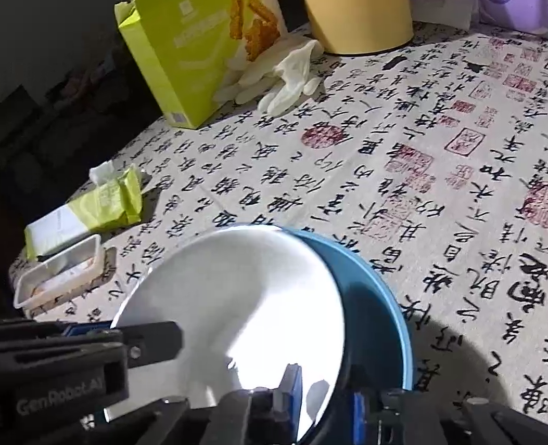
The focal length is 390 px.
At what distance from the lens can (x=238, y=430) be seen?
0.070 m

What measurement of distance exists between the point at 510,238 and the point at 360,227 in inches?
4.36

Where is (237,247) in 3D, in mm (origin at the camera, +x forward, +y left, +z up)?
(167, 16, -11)

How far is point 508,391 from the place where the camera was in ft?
0.560

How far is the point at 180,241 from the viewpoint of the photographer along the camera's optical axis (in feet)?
1.077

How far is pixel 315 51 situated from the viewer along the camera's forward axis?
479mm

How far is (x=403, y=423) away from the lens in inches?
2.81

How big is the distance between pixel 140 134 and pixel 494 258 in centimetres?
44.9

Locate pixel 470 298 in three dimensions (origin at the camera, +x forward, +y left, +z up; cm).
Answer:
(21.6, -12.2, -4.5)

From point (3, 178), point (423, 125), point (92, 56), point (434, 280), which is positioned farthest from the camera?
point (92, 56)

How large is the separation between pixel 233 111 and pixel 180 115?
0.063 m

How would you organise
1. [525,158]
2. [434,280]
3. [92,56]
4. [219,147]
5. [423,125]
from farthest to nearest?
[92,56]
[219,147]
[423,125]
[525,158]
[434,280]

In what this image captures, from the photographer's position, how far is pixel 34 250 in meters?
0.365

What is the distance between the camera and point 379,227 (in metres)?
0.276

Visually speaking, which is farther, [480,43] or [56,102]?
[56,102]

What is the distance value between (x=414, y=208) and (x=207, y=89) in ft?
0.959

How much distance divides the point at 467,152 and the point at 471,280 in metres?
0.130

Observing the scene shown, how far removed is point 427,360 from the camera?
200 mm

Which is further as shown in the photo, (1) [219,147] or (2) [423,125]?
(1) [219,147]

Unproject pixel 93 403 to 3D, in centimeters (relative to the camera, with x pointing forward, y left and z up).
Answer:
(9.5, 5.4, -4.9)

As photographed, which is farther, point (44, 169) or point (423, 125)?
point (44, 169)

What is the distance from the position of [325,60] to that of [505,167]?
305mm

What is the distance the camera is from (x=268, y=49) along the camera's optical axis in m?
0.478
